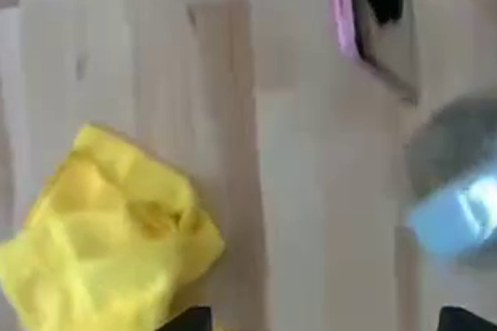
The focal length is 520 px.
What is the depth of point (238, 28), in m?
0.391
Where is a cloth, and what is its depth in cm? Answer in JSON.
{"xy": [106, 257], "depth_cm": 35.3}
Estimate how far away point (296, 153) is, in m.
0.385
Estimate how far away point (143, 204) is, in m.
0.384
